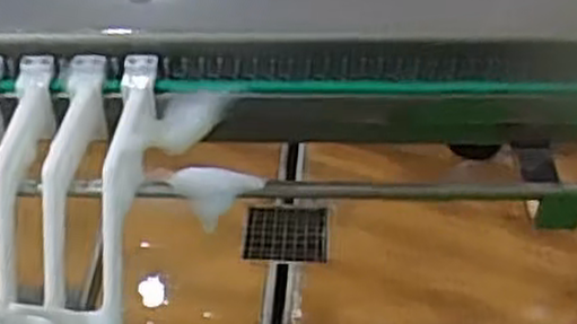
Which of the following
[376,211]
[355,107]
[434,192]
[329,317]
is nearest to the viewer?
[434,192]

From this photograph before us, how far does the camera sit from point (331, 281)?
80.82 inches

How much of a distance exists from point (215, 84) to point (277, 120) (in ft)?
0.172

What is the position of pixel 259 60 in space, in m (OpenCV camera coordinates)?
(-0.021, -0.073, 0.635)

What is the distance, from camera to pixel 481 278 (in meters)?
2.091

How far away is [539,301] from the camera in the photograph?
208.5 centimetres

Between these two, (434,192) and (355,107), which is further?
(355,107)

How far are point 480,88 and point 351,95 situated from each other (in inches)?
3.61

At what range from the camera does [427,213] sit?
2240 mm

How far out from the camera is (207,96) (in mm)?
628

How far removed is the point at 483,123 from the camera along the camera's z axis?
649 millimetres

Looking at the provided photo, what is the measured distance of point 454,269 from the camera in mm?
2077

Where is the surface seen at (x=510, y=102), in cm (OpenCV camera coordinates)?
(16.0, -4.3, 63.9)

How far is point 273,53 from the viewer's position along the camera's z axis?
63.3 centimetres

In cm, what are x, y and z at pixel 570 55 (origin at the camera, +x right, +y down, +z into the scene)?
(20.1, -7.6, 63.4)

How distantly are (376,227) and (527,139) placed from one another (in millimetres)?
1617

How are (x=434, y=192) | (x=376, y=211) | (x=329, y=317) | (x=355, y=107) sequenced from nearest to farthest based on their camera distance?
(x=434, y=192) → (x=355, y=107) → (x=329, y=317) → (x=376, y=211)

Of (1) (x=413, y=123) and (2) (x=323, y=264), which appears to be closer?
(1) (x=413, y=123)

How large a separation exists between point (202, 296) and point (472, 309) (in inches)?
24.05

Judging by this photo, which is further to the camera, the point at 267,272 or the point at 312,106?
the point at 267,272

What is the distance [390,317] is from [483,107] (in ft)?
4.565

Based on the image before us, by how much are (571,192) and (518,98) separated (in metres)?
0.086

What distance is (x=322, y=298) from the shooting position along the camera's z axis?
6.590ft
